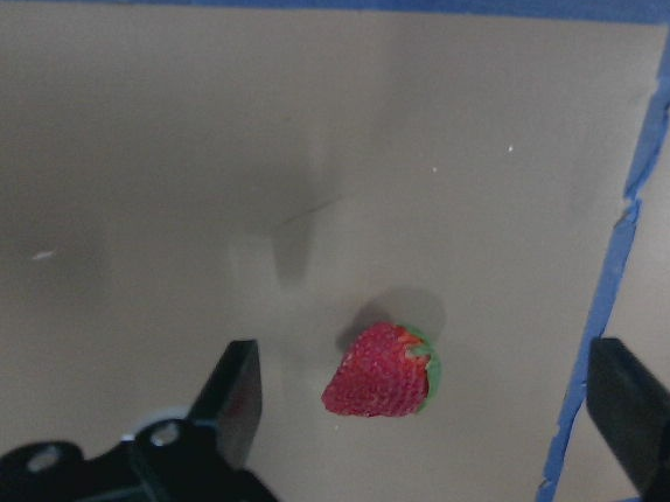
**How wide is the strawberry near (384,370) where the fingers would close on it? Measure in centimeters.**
I'd put it at 2.9 cm.

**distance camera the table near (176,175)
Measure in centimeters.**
Close to 15.1 cm.

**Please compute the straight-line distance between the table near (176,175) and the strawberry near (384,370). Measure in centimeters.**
Somewhere around 8.4 cm.

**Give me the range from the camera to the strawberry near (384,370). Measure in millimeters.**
169 mm.

